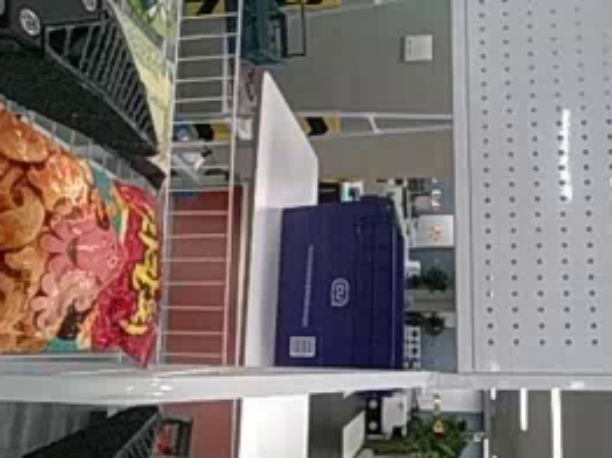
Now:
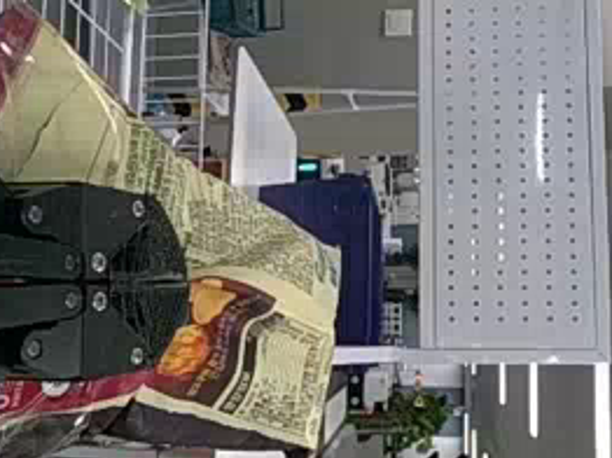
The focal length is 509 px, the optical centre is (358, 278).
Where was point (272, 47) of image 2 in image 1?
[294, 73]
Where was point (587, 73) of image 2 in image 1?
out of view
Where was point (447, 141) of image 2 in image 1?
[483, 159]
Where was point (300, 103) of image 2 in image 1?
[321, 127]
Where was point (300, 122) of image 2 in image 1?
[321, 146]
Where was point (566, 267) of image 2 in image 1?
[610, 288]
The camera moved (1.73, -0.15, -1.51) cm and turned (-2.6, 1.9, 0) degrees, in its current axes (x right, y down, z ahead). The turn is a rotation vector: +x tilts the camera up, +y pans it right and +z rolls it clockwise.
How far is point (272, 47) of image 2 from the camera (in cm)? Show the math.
Same point in image 1: (294, 73)
Lens distortion: small
Without the rotation = (294, 73) rotated by (2.6, -1.9, 0) degrees = (275, 45)
Disparity in x = 275 - 272 = 3 px, too small to triangulate
Depth by eye: about 240.6 cm
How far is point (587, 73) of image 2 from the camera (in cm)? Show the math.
Same point in image 1: out of view, so can't triangulate
Depth by eye: about 53.4 cm
